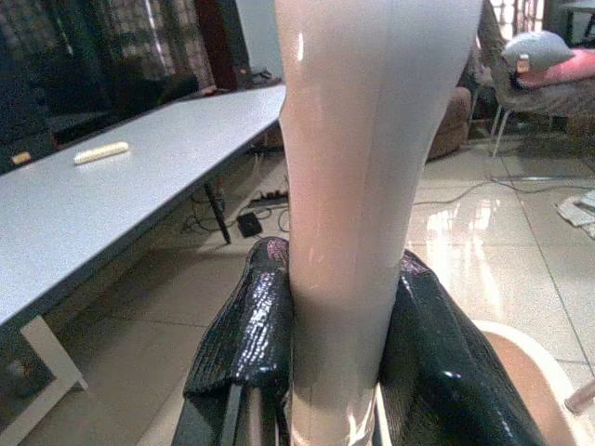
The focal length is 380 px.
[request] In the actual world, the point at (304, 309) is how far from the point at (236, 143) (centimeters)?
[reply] I get 69.2 cm.
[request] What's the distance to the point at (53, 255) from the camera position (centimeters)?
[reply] Estimated at 45.6 cm.
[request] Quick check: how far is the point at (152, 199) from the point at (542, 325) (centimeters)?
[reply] About 97.9 cm, straight-line.
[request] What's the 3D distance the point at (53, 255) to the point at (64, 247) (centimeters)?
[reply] I get 1.8 cm.
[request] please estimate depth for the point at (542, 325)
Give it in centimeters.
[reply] Depth: 96.6 cm.
